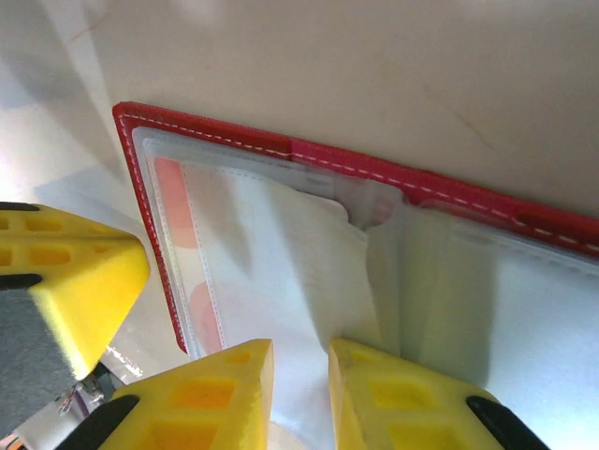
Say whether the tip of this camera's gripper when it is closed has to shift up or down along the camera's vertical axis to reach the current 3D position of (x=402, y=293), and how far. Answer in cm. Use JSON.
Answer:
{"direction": "up", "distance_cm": 2.0}

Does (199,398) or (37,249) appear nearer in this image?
(199,398)

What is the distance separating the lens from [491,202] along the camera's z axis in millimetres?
57

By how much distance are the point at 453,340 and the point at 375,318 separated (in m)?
0.016

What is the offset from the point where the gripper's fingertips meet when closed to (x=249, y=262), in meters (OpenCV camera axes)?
(-0.014, -0.024, 0.004)

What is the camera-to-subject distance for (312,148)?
2.82 inches

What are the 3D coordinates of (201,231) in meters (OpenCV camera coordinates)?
(-0.027, 0.002, 0.105)

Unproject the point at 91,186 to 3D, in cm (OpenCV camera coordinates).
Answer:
(-8.2, -1.5, 14.5)

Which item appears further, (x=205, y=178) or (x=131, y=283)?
(x=131, y=283)

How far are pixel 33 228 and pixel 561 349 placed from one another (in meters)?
0.142

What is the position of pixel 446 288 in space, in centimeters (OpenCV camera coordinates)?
(2.8, 1.2, 6.8)

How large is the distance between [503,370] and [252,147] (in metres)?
0.067

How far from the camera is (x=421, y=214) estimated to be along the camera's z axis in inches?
2.50

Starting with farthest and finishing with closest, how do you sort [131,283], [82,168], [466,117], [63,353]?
[82,168] → [131,283] → [63,353] → [466,117]

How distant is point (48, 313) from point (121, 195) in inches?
2.06

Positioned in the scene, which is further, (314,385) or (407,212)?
(314,385)

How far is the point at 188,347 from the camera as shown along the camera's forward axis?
0.508ft

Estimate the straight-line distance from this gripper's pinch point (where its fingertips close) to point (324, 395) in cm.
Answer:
2.0

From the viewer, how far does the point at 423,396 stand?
2.72 inches

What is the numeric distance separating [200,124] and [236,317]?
6.0 centimetres

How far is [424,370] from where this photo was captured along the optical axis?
7.2 cm

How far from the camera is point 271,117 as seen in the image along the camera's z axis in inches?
2.98

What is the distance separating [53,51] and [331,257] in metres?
0.111

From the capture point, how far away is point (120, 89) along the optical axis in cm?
10.3

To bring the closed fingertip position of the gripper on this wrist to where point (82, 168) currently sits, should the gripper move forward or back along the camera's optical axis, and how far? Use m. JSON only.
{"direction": "forward", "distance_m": 0.048}

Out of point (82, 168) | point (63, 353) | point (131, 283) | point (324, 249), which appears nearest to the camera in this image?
point (324, 249)

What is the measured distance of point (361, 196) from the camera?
0.069 m
